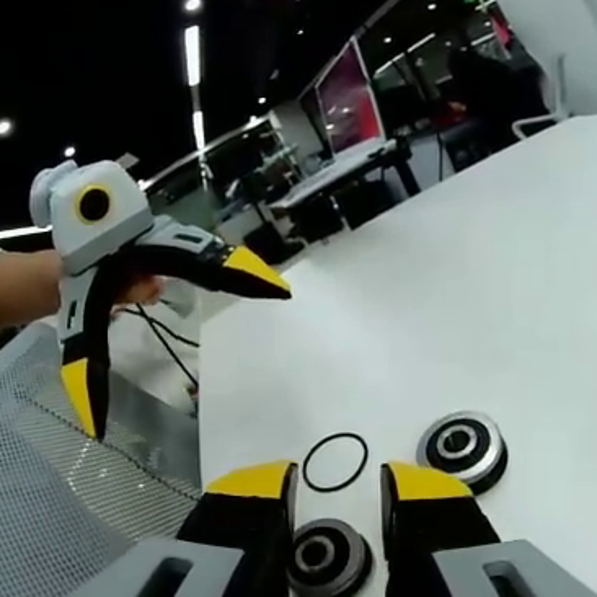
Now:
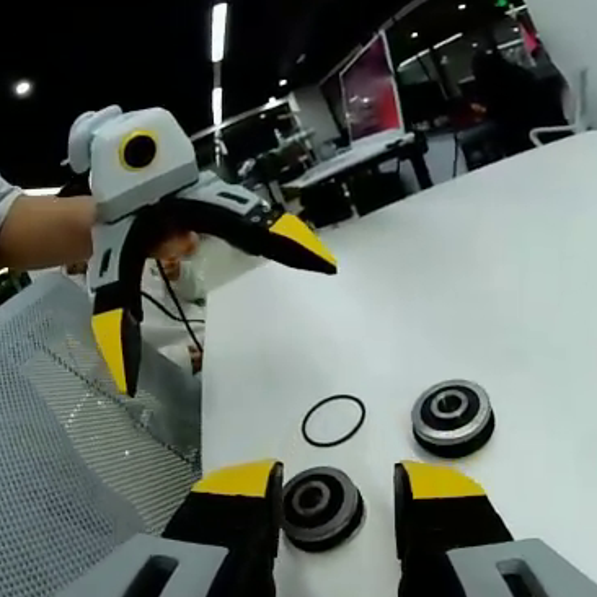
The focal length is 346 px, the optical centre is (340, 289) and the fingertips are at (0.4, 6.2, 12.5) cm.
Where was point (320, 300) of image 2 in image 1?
[316, 324]
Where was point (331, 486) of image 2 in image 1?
[336, 541]
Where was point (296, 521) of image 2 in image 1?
[301, 578]
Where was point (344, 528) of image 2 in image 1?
[352, 583]
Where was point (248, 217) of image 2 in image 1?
[203, 255]
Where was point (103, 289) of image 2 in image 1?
[70, 341]
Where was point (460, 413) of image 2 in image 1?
[470, 451]
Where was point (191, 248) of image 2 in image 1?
[157, 291]
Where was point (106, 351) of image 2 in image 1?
[76, 401]
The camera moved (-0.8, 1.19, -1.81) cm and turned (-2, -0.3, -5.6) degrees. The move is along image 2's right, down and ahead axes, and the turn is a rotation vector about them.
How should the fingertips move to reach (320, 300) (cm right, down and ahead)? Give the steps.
Match in image 1: (316, 324)
Lens distortion: small
Corrected for the turn = (316, 324) rotated by (2, 0.3, 5.6) degrees = (315, 309)
Disparity in y = 309 - 300 = 9 px, too small to triangulate
Estimated depth ≈ 37.7 cm
Right of the camera = (x - centre x) × depth / focal length = (320 - 340) × 37.7 / 346 = -2.2 cm
Down from the camera = (y - centre y) × depth / focal length = (300 - 289) × 37.7 / 346 = 1.2 cm
From the fingertips = (right, down, depth) - fingertips = (-2.2, 1.2, 37.7) - (0.4, 6.2, 12.5) = (-2.6, -5.0, 25.2) cm
If I closed now, would that point be between the fingertips? no
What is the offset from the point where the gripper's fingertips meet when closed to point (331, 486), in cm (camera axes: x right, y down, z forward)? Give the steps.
Match in image 1: (336, 541)
Lens distortion: too large to triangulate
Estimated depth ≈ 14.5 cm
Right of the camera ≈ -0.4 cm
Down from the camera ≈ 9.3 cm
From the fingertips = (right, down, depth) - fingertips = (-0.4, 9.3, 14.5) - (0.4, 6.2, 12.5) = (-0.8, 3.1, 2.0) cm
If I closed now, would that point be between the fingertips? no
